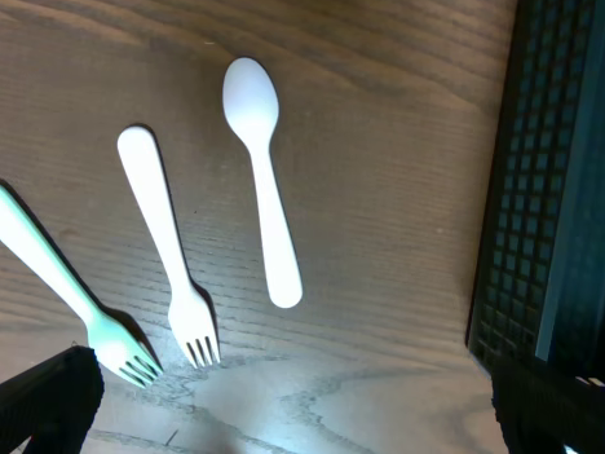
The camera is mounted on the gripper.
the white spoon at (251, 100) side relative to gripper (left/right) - left
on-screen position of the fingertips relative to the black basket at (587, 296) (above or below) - below
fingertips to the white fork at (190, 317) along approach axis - 15 centimeters
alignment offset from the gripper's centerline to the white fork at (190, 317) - left by 6 centimeters / down by 10 centimeters
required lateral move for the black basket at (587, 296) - right
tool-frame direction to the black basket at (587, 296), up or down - down
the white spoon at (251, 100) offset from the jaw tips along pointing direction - 20 centimeters
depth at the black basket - 30 centimeters
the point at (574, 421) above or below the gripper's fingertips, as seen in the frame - below
